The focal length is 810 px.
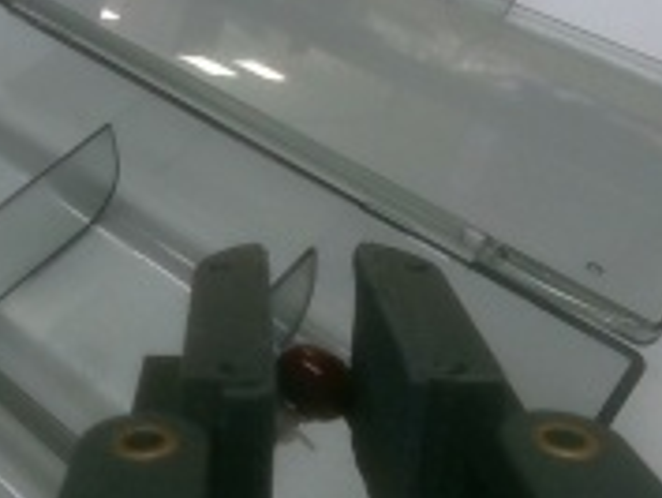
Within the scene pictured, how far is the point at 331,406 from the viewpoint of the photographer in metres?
0.097

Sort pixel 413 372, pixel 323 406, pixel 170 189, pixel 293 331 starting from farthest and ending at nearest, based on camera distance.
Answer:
pixel 170 189, pixel 293 331, pixel 323 406, pixel 413 372

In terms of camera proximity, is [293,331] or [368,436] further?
[293,331]

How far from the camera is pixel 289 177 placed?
0.158 m

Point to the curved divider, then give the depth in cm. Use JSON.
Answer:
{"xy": [9, 211], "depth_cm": 17.0}

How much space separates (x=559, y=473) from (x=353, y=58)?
0.188 meters

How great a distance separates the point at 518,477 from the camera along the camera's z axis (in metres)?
0.068

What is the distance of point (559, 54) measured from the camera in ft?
0.807

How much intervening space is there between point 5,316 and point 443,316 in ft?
0.406

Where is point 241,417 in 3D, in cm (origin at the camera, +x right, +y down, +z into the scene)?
(-0.8, 1.5, 7.3)

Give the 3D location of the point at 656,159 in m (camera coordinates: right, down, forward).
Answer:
(0.083, -0.023, 0.221)

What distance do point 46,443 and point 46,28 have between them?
91 millimetres

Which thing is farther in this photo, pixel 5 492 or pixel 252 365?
pixel 5 492

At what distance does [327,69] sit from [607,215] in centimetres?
8.6

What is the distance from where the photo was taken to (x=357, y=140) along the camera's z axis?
0.220 m

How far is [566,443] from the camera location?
7.4cm

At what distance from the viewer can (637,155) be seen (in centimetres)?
22.2

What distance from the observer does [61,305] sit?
0.588 ft
